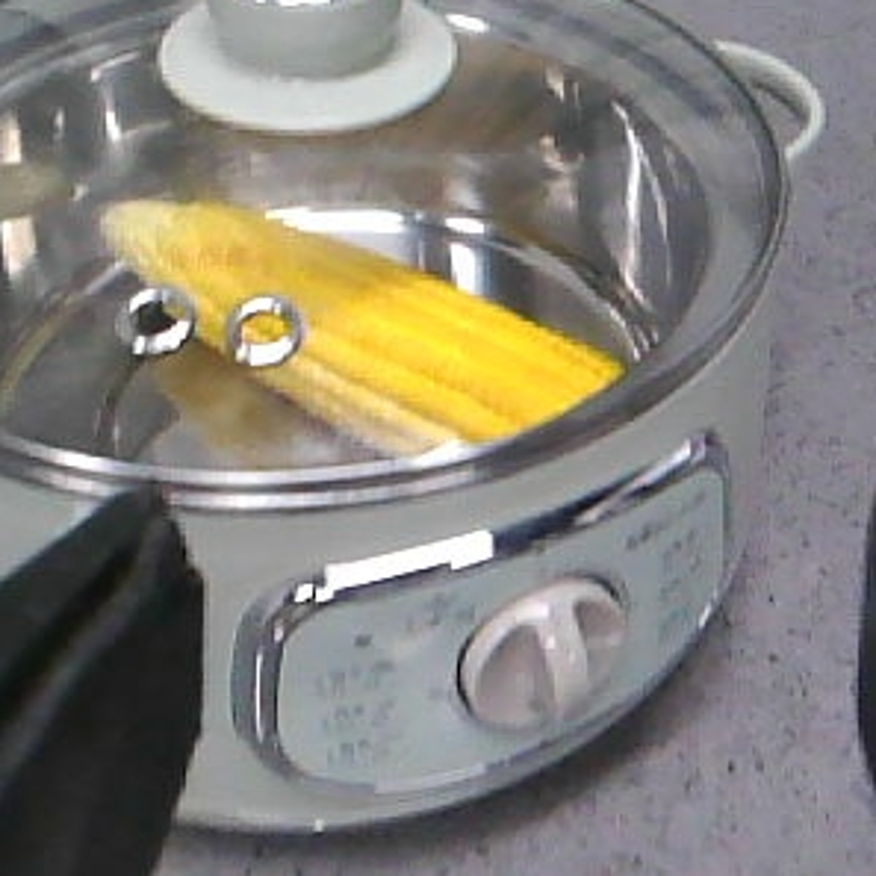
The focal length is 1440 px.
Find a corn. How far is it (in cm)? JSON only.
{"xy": [408, 364], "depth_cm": 37.3}
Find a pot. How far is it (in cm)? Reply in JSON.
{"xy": [440, 570], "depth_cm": 28.5}
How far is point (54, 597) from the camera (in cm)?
9.2
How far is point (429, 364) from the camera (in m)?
0.371
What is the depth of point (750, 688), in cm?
40.7
